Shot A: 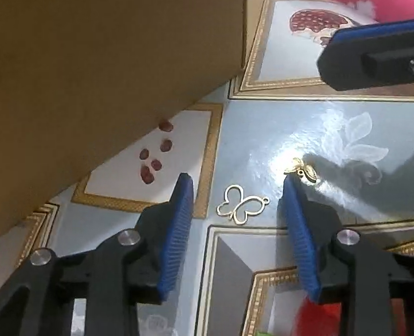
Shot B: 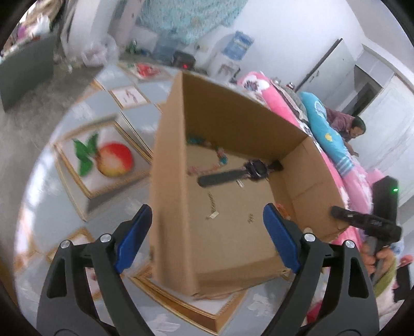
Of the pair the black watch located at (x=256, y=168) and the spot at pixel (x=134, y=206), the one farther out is the black watch located at (x=256, y=168).
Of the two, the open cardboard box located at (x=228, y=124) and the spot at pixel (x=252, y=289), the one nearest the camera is the spot at pixel (x=252, y=289).
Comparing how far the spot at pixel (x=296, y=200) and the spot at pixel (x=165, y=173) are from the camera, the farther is the spot at pixel (x=296, y=200).
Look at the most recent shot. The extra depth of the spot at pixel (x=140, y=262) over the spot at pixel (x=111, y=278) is 3.5 inches.
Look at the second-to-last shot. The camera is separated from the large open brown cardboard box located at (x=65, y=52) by 3.5 inches.
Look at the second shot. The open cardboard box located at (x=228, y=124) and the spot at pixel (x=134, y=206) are 7.2 inches apart.
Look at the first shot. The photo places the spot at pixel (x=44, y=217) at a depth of 5.1 inches.
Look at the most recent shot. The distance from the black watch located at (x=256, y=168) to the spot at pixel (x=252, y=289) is 8.2 inches.
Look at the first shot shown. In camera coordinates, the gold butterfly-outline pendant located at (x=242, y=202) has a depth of 5.0 inches.
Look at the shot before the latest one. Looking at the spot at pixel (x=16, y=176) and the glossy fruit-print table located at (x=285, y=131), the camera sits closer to the spot at pixel (x=16, y=176).
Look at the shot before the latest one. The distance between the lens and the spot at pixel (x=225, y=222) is 4.8 inches.
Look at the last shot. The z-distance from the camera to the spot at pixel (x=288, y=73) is 74.3 inches.
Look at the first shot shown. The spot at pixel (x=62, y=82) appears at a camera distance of 3.8 inches.
